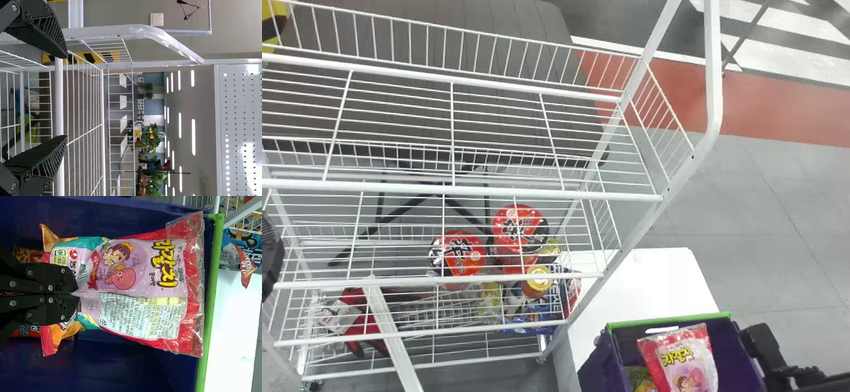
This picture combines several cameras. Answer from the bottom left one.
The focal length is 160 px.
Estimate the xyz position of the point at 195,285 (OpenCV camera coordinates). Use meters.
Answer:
(0.053, -0.006, 0.136)

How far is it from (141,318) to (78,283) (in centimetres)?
6.6

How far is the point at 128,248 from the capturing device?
0.456ft

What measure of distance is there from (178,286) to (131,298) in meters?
0.040

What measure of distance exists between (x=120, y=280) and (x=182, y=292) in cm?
5.2

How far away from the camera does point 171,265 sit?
0.132 meters

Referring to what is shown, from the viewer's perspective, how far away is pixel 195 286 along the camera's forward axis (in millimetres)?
136

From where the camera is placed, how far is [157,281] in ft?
0.423

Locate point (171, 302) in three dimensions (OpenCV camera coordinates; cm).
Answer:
(3.1, 0.8, 13.1)

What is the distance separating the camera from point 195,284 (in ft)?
0.446

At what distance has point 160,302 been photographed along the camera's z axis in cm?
12.9

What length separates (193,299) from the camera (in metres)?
0.137

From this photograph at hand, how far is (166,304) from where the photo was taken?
0.131 metres

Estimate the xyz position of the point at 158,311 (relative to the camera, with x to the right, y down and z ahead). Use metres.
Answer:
(0.021, 0.015, 0.132)

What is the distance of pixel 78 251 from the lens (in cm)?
15.1

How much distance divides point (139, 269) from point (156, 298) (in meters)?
0.027

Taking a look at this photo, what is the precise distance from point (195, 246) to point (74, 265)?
0.356 feet
